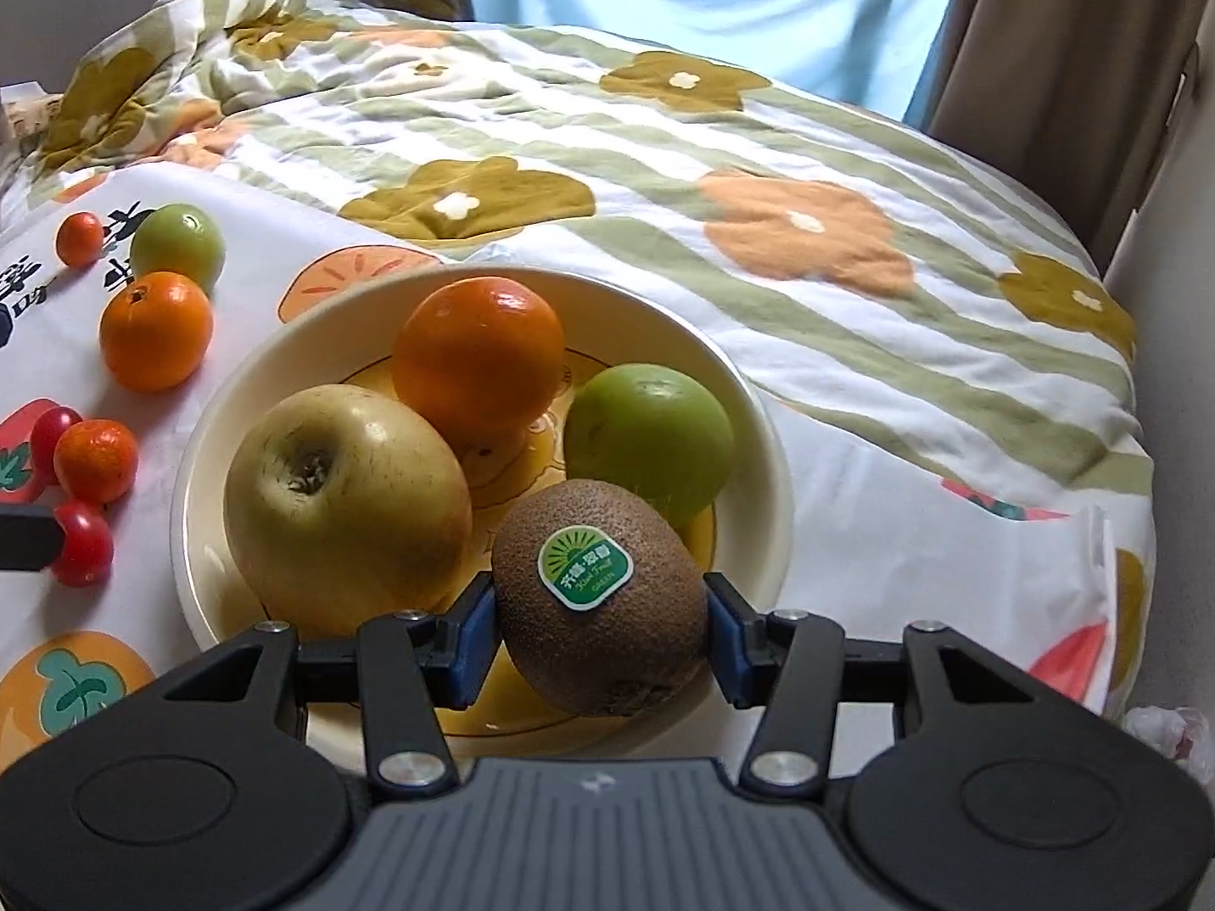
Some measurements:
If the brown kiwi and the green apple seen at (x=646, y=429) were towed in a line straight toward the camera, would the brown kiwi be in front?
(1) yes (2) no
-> (1) yes
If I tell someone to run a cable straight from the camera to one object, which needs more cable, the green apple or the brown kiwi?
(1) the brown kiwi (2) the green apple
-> (2) the green apple
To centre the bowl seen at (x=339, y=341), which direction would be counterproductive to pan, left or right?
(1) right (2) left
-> (1) right
